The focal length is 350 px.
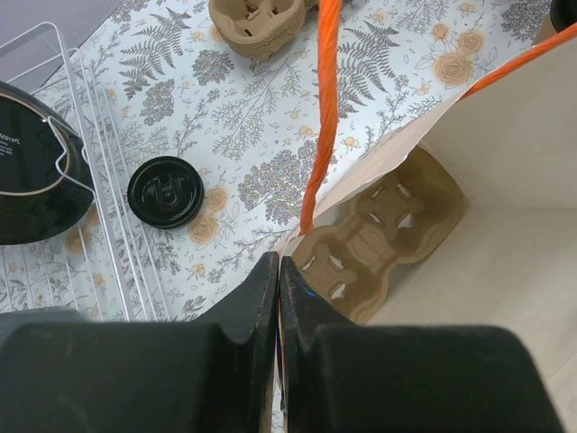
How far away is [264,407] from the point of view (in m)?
0.069

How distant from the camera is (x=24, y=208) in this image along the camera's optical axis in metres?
0.374

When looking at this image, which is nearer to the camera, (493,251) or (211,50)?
(493,251)

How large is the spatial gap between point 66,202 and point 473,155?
0.438m

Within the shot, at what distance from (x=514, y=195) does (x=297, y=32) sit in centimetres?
30.9

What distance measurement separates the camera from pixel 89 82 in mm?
531

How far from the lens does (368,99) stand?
0.441 metres

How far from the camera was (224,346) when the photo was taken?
3.9 centimetres

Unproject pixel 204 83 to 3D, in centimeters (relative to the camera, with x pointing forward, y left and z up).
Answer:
(49.2, 10.8, 19.0)

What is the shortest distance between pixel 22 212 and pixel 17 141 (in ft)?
0.286

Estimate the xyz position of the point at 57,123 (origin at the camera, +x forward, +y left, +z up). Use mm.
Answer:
(440, 282, 122)

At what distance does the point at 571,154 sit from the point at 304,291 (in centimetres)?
22.1

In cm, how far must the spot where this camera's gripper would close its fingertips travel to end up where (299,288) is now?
4.8

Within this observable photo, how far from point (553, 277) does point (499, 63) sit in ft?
0.984

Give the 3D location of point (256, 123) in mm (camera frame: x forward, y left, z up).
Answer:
(464, 33, 127)

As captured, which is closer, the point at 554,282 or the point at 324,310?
the point at 324,310

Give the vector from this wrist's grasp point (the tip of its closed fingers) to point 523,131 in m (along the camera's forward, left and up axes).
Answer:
(0.081, -0.161, 0.076)

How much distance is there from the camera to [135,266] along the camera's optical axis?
456 millimetres

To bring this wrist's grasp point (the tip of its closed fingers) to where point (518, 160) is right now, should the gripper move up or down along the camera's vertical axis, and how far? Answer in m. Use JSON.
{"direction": "up", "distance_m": 0.062}

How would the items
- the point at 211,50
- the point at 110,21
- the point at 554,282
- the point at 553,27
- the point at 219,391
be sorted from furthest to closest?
the point at 110,21 → the point at 211,50 → the point at 553,27 → the point at 554,282 → the point at 219,391

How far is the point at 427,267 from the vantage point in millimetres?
358

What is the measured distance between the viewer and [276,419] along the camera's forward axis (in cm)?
9.9

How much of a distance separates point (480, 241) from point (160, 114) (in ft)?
1.399

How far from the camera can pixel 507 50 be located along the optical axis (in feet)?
1.377

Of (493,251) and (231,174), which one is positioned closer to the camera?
(493,251)

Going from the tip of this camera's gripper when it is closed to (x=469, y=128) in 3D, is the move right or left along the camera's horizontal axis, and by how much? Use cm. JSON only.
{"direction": "right", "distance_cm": 14.4}

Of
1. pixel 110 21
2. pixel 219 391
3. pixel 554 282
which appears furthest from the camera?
pixel 110 21
